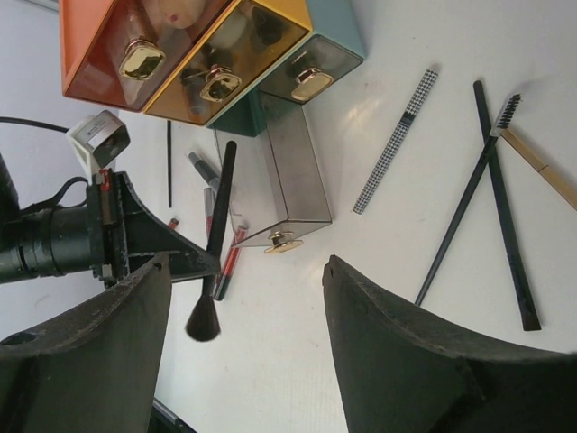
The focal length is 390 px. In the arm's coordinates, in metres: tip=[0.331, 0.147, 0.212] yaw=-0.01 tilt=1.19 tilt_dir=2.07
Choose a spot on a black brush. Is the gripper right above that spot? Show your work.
Black brush: pixel (204, 328)
Where the gripper would land: (470, 249)
Gap right in the image ≈ -0.166 m
Gap up in the image ≈ -0.068 m
Image right, in the arm's axes = (cos(yaw), sin(yaw)) = (cos(-0.01), sin(-0.01)) = (1.000, -0.010)
Image up, in the arm's axes = (-sin(yaw), cos(yaw)) = (0.010, 1.000)
Move = gap right · image right + gap up · image up = -0.166 · (1.000, -0.010) + (-0.068) · (0.010, 1.000) = (-0.167, -0.066) m
Goal = tip + move = (0.331, 0.147) + (-0.167, -0.066) = (0.164, 0.081) m
Length of the move = √((-0.167)² + (-0.066)²) = 0.180 m
Lined up (within 0.02 m)? 0.180 ≥ 0.02, so no
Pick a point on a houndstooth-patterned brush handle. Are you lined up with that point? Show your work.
Houndstooth-patterned brush handle: pixel (429, 77)
Where the gripper would land: (470, 249)
Gap right in the image ≈ -0.025 m
Gap up in the image ≈ 0.136 m
Image right, in the arm's axes = (cos(yaw), sin(yaw)) = (cos(-0.01), sin(-0.01)) = (1.000, -0.010)
Image up, in the arm's axes = (-sin(yaw), cos(yaw)) = (0.010, 1.000)
Move = gap right · image right + gap up · image up = -0.025 · (1.000, -0.010) + 0.136 · (0.010, 1.000) = (-0.024, 0.136) m
Goal = tip + move = (0.331, 0.147) + (-0.024, 0.136) = (0.307, 0.283) m
Length of the move = √((-0.024)² + 0.136²) = 0.138 m
Lined up (within 0.02 m)? 0.138 ≥ 0.02, so no
